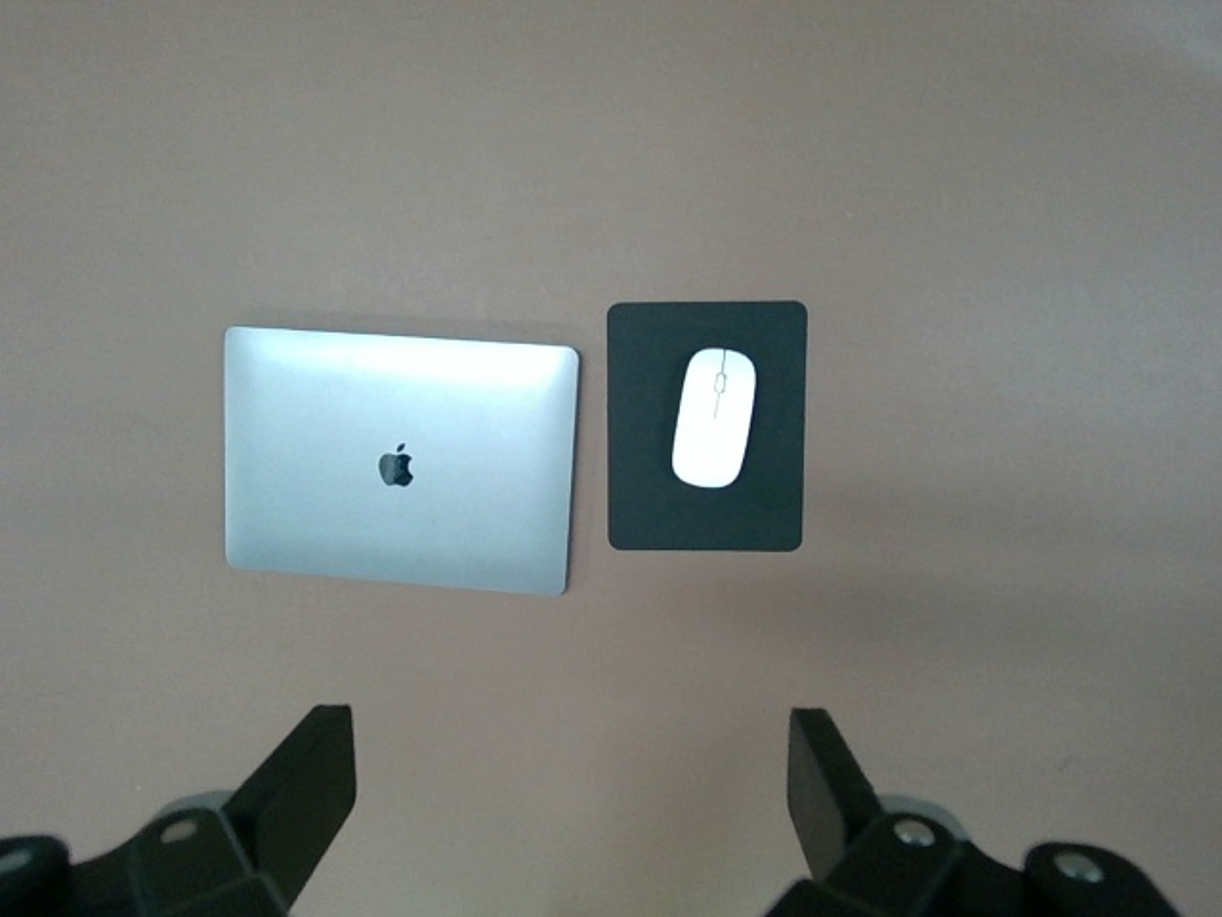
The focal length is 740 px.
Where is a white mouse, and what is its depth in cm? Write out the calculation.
Pixel: (718, 383)
Edge pixels: (703, 485), (725, 349)
Size in pixels = sqrt((725 - 703)^2 + (485 - 349)^2) = 138 px
Physical size ≈ 11.1 cm
Distance = focal length * physical size / size in pixels = 740 * 11.1 / 138 = 59.5 cm
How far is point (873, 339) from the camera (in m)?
0.603
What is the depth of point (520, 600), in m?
0.647
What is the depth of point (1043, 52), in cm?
57.0
